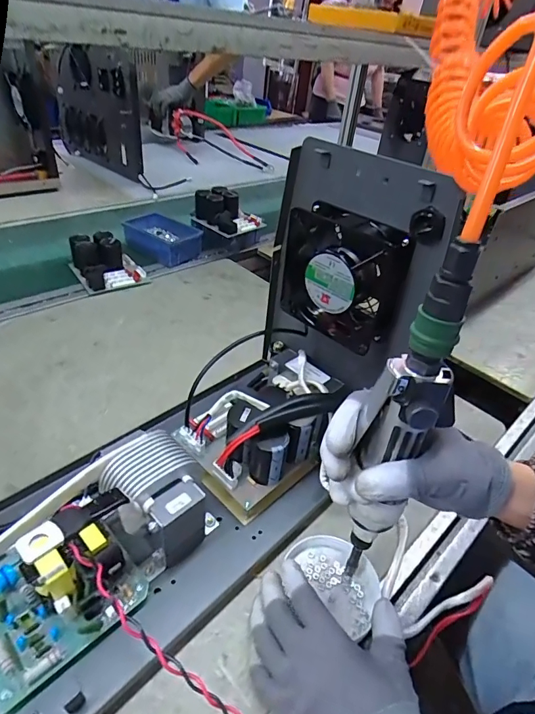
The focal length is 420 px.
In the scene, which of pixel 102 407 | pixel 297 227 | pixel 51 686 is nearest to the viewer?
pixel 51 686

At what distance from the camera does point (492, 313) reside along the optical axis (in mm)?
790

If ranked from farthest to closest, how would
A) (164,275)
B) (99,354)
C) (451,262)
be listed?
(164,275) > (99,354) > (451,262)

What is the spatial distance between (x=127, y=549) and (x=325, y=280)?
309mm

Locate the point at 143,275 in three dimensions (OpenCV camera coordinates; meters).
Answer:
(-0.227, -0.150, 0.774)

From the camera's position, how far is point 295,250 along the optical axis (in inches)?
17.38

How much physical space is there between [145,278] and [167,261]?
6.7 centimetres

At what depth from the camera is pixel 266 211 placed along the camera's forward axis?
118.1 cm

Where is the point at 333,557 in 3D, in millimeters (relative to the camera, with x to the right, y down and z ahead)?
(62, 187, 394)

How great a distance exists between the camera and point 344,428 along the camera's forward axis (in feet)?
0.907

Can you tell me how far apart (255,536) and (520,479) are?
23.1cm

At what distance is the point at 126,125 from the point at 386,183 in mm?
1022

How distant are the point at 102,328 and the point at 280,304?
1.031ft

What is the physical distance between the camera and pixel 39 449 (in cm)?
46.3

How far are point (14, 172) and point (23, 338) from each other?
2.330ft

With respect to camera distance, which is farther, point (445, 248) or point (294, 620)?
point (445, 248)

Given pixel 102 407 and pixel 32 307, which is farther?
pixel 32 307

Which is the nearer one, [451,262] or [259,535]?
[451,262]

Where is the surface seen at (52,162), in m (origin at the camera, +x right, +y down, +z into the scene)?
(-0.543, -0.490, 1.065)

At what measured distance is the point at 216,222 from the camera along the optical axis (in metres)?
0.865

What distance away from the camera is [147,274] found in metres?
0.784

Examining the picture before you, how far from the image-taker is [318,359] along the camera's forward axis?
20.27 inches

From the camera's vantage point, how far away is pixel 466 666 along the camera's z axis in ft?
1.719
